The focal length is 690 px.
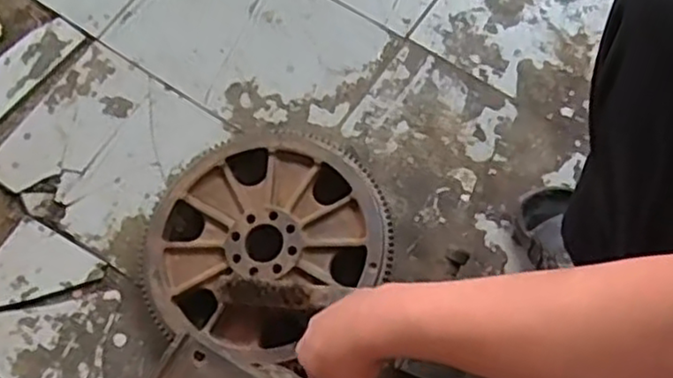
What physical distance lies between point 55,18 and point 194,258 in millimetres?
446

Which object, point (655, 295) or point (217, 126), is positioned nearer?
point (655, 295)

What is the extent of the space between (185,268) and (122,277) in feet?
0.336

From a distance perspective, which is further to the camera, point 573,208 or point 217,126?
point 217,126

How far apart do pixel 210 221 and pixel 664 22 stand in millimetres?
611

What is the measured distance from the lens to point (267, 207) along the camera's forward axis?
881mm

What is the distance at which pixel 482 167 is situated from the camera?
0.906 meters

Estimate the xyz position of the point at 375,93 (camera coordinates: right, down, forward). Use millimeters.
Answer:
(56, -134, 963)

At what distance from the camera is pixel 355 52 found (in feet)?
3.232

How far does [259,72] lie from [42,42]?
1.062ft

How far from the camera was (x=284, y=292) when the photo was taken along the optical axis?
80.9cm

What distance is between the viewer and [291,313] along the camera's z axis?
0.832 m

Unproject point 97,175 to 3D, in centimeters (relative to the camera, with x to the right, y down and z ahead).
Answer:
(-32.5, -1.8, 97.4)

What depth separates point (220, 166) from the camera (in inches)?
35.84

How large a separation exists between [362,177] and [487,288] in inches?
16.48

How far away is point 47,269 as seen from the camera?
3.059 feet

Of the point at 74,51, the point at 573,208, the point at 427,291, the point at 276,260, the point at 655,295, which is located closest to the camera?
the point at 655,295

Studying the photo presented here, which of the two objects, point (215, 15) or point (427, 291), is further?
point (215, 15)

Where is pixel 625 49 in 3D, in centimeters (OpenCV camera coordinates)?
(19.1, -9.2, 44.2)

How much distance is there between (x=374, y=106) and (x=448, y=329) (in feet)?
1.708

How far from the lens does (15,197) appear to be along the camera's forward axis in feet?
3.188

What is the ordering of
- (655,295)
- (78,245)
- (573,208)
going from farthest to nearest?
(78,245) → (573,208) → (655,295)

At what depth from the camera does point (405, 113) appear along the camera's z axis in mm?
947
